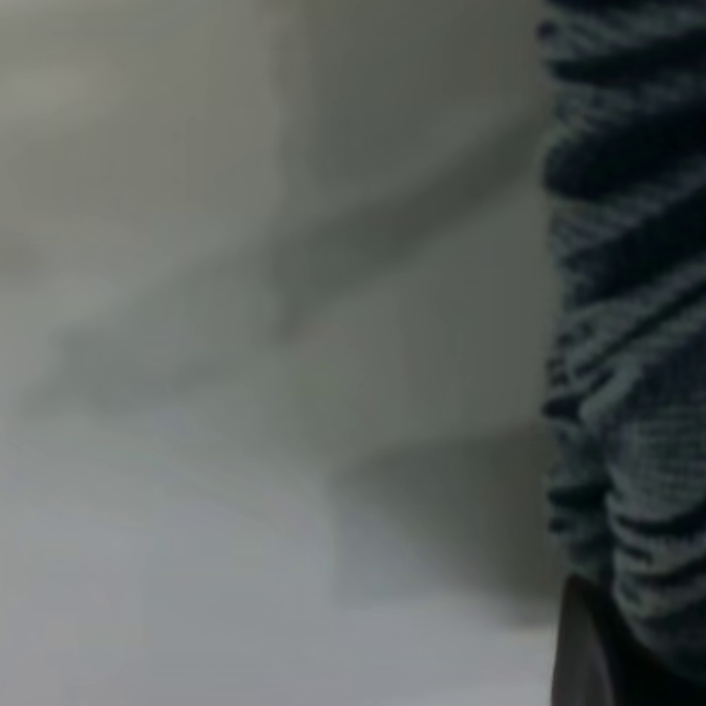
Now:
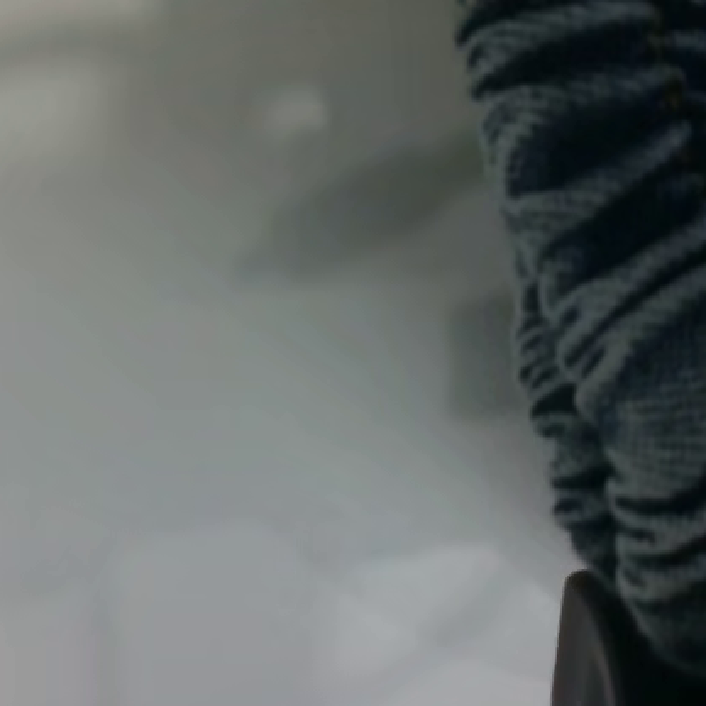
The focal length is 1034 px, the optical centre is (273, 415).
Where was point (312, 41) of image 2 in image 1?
out of view
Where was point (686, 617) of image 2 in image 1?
on the gripper
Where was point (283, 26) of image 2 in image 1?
out of view
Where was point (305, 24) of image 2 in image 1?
out of view
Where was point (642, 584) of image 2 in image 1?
on the gripper
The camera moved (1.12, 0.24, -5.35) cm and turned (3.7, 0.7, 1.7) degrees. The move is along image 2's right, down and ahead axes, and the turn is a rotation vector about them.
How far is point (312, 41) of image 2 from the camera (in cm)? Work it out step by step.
In image 1: out of view, so can't triangulate
Estimated depth ≈ 19.4 cm
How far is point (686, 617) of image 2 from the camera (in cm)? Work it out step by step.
In image 1: it moves with the camera, so can't triangulate
Estimated depth ≈ 11.0 cm
